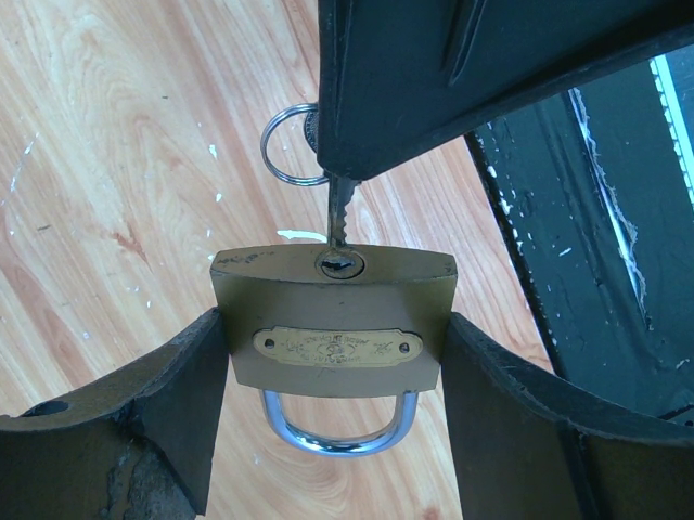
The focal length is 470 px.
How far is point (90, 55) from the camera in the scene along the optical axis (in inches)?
9.80

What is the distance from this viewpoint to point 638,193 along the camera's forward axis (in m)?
0.298

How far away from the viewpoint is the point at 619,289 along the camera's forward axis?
0.307 m

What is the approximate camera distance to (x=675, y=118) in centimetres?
29.4

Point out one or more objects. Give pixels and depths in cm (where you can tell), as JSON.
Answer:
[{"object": "brass padlock", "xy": [334, 326], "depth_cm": 13.1}, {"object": "key ring", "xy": [286, 146]}, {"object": "keyhole", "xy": [341, 263], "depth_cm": 12.8}, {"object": "silver shackle", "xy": [338, 434]}]

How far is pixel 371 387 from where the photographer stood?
0.470 ft

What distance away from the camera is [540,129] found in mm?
286

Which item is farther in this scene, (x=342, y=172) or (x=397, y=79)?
(x=342, y=172)

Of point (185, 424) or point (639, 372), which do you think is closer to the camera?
point (185, 424)

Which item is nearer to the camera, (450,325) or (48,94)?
(450,325)

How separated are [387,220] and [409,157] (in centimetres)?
18.3

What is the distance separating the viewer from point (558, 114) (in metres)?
0.285

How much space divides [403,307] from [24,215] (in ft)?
0.770

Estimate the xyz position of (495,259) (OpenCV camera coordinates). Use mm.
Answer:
(93, 0, 295)

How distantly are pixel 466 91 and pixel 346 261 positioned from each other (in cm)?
5.7

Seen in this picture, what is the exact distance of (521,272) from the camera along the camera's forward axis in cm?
30.0

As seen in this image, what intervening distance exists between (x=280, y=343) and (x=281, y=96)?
6.86 inches

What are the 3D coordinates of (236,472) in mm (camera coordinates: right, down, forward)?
(-69, 134, 292)
